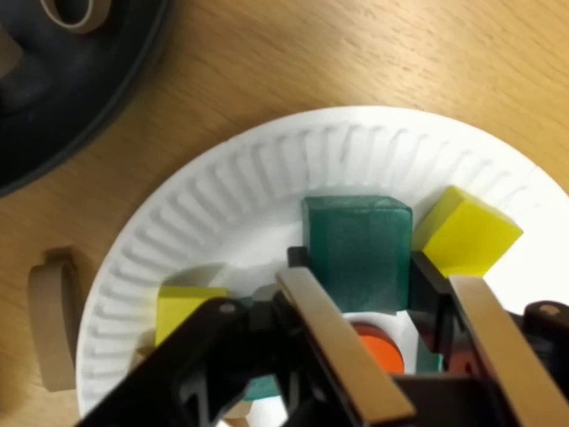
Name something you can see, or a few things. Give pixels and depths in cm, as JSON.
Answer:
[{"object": "yellow block", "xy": [469, 237], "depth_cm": 16.7}, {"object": "plate", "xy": [354, 142], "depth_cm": 16.7}, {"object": "green block", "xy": [359, 249], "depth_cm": 15.4}]

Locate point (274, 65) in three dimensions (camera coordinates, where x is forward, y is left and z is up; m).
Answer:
(0.173, 0.004, 0.059)

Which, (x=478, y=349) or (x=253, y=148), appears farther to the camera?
(x=253, y=148)

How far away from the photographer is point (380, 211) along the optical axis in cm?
15.3

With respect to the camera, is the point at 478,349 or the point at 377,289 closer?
the point at 478,349

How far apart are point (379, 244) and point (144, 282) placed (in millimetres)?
94

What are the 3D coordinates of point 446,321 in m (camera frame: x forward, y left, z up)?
(0.135, -0.050, -0.033)

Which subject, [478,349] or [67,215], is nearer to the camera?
[478,349]

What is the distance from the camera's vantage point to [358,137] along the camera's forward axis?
0.545 ft

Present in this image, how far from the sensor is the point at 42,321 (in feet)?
0.554

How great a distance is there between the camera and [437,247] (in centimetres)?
16.9

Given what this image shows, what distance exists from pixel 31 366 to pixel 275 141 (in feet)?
0.478

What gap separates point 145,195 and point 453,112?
0.431ft

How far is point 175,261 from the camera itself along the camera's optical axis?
17.7 cm

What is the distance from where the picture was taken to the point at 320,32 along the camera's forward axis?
172 mm

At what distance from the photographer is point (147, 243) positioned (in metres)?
0.169

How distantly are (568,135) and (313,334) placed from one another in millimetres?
154

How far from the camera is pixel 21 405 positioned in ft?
0.631
